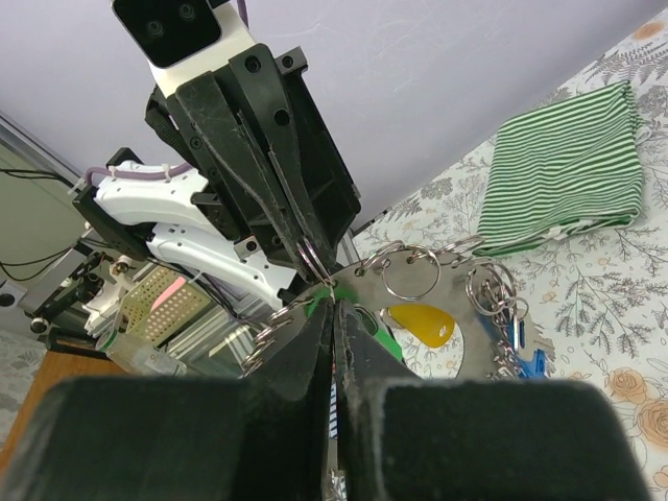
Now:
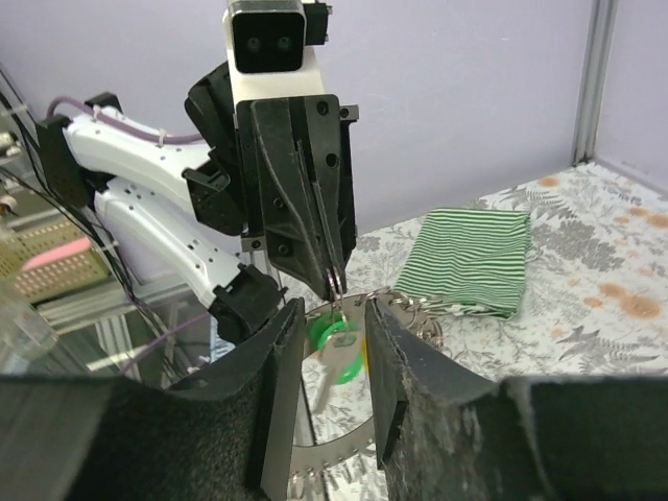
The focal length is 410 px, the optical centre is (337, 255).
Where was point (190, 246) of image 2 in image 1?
[243, 260]
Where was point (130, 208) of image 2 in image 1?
[179, 244]
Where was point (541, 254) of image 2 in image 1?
[658, 126]
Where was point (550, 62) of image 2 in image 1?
out of view
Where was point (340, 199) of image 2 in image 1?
[313, 171]
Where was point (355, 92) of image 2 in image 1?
[368, 30]
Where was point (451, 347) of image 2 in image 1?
[561, 279]
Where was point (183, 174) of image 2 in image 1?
[191, 201]
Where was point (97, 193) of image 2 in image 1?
[148, 243]
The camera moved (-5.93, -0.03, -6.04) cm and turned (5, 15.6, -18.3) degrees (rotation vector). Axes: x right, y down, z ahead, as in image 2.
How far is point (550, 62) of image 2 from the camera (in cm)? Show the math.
Match in image 1: out of view, so can't triangulate
Depth ≈ 79.0 cm
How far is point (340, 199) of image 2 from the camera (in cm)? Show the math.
Match in image 1: (313, 171)
Lens distortion: small
Without the rotation = (313, 171) rotated by (-5, -15.6, 18.3) degrees = (223, 183)
Shift in x = 223 − 340 = -117 px
Pixels from centre = 223 − 337 = -114 px
Depth = (focal length × move right − pixels from centre × move ahead) / shift = (410 × (-5.93) − (-114) × (-6.04)) / (-117) = (-2431.3 − 688.56) / (-117) = -3119.86 / (-117) = 26.7 cm
